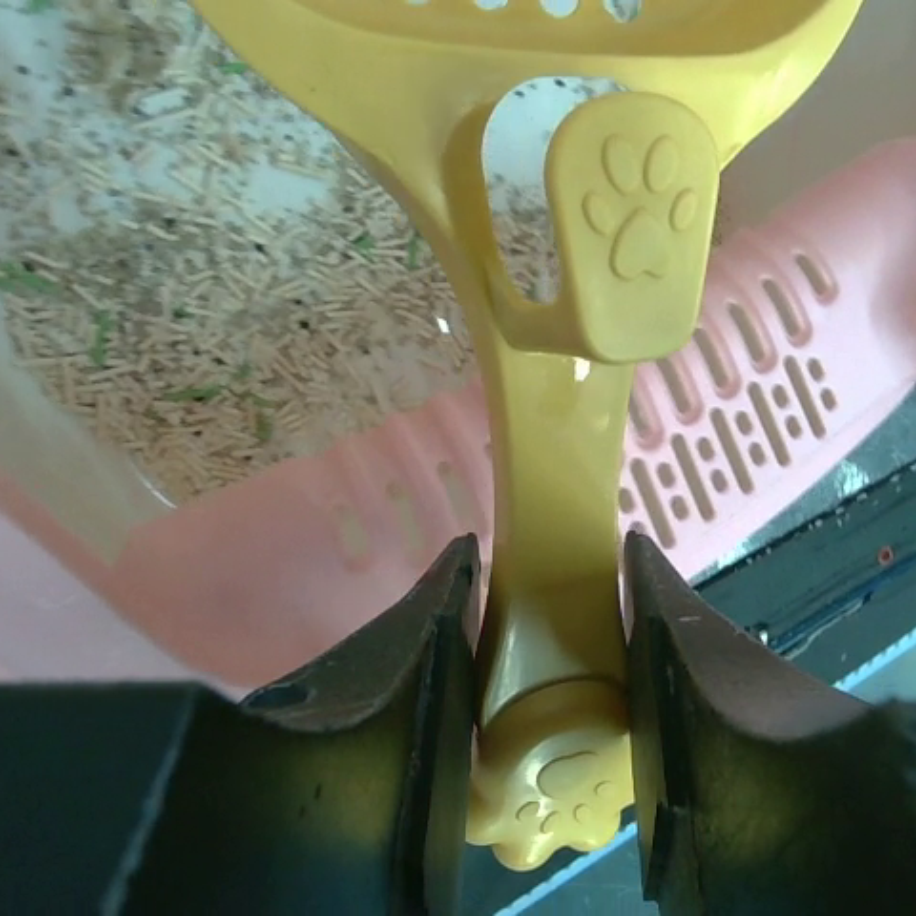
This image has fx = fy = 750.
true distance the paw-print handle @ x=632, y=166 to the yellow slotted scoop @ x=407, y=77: 2.9cm
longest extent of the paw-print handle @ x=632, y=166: 3.1cm
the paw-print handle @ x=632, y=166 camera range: 8.5cm
